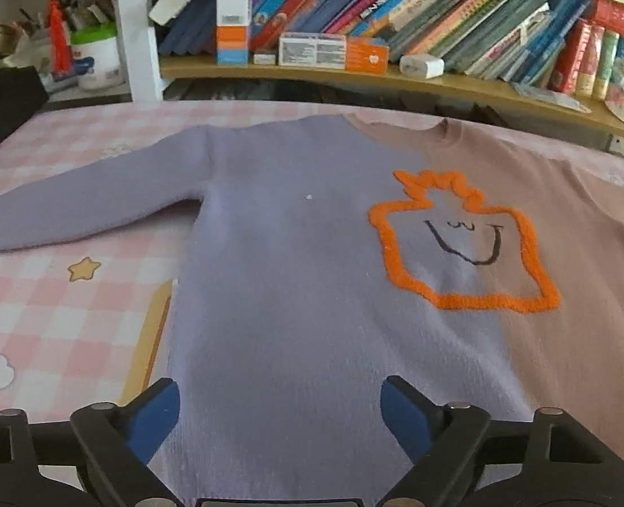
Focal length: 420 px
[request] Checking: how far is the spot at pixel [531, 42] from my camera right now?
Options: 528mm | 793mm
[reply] 528mm
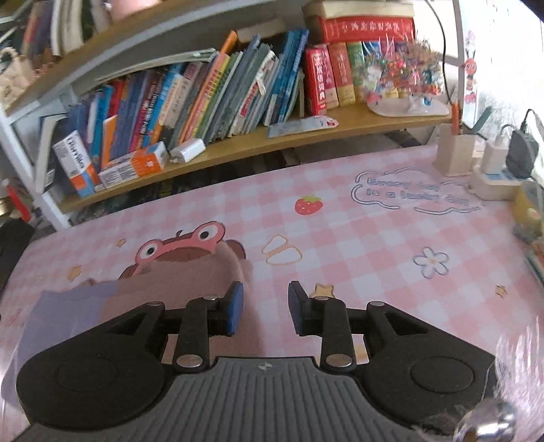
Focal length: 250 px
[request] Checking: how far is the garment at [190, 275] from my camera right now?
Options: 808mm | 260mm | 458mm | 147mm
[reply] 260mm
